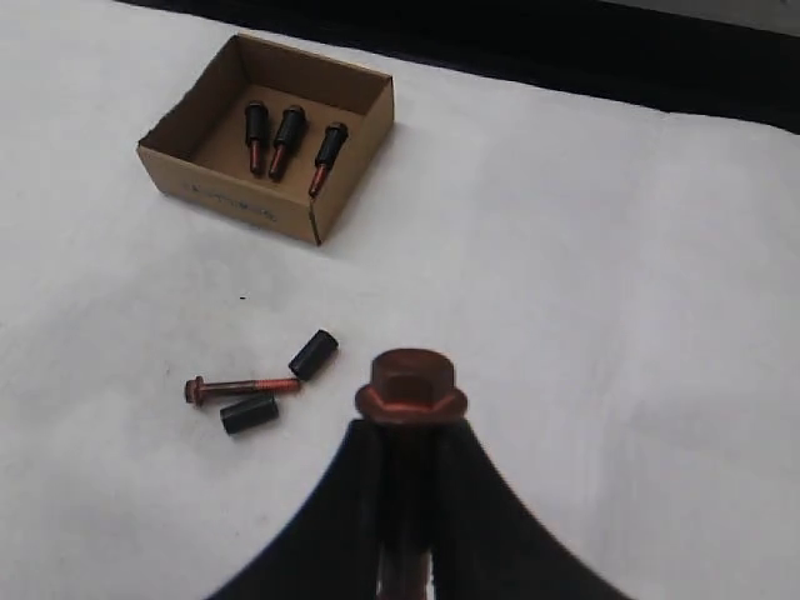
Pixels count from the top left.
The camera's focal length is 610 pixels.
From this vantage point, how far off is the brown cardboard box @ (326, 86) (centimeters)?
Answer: 54.9
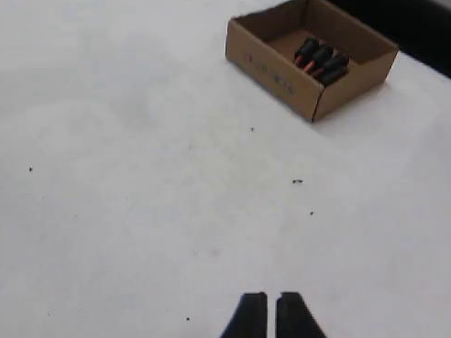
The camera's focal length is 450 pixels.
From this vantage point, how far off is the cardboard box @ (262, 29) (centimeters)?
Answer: 52.3
